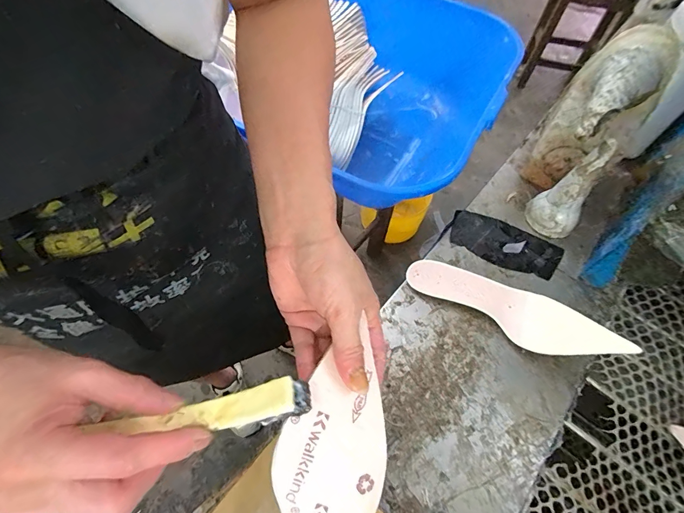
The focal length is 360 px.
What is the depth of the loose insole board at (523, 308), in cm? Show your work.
Edges: (405, 274), (639, 352)
Actual size ≈ 30.4 cm
Size in the image = √((639 − 405)² + (352 − 274)²) = 247 px
Depth = focal length × actual size ÷ size in the image = 360 × 30.4 ÷ 247 = 44.3 cm
